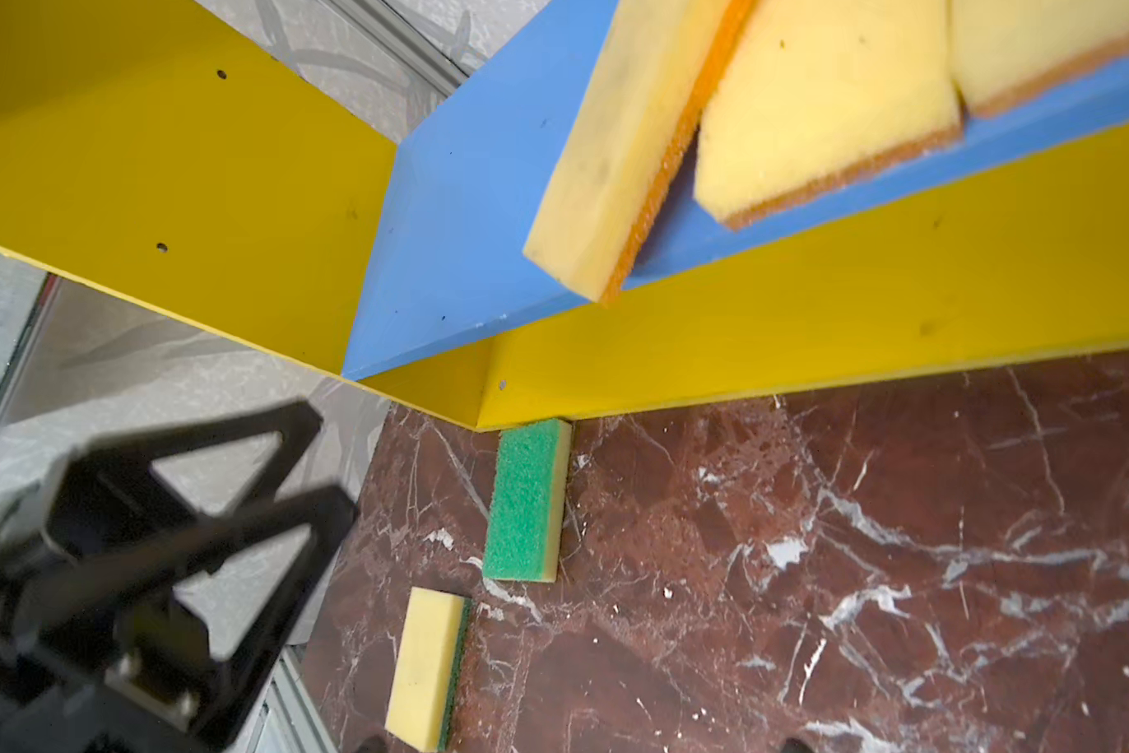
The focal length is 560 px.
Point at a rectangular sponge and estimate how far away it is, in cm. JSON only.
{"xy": [439, 614], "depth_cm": 47.7}
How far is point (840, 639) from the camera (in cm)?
26.7
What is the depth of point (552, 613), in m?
0.409
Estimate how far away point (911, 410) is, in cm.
27.1
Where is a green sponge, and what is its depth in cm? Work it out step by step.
Pixel: (531, 456)
Edge pixels: (518, 580), (539, 423)
Size in pixels = sqrt((539 - 518)^2 + (580 - 423)^2) = 158 px
True size: about 11.6 cm
Distance = focal length * true size / size in pixels = 560 * 11.6 / 158 = 41.1 cm
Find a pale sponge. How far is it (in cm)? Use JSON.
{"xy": [833, 99], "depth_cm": 15.2}
